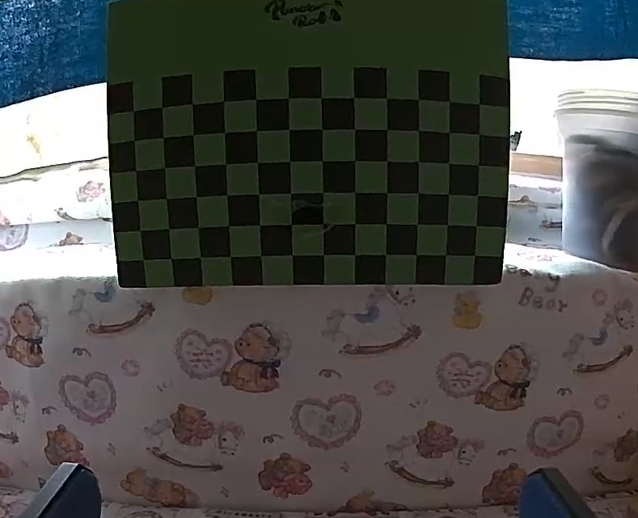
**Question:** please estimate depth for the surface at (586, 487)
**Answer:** 26.0 centimetres

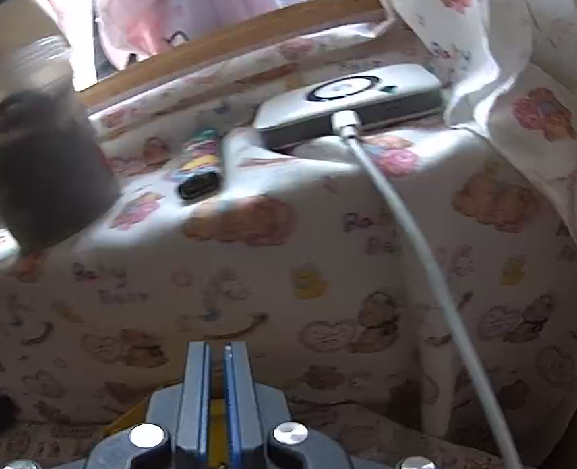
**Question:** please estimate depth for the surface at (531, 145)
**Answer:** 14.8 centimetres

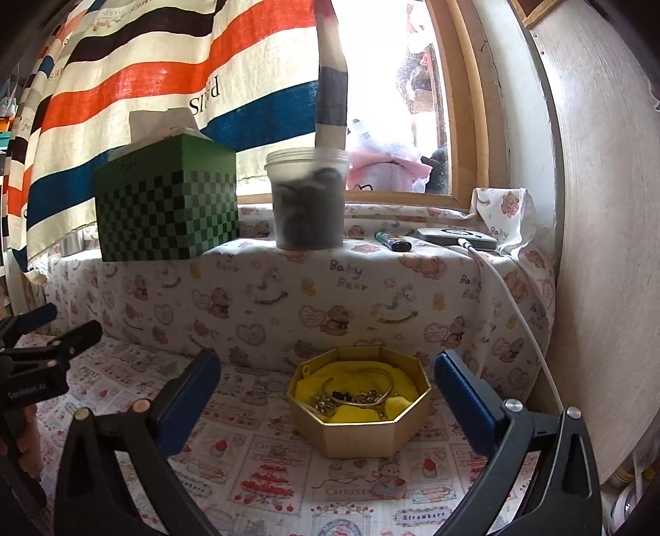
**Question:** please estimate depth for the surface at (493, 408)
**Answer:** 6.0 centimetres

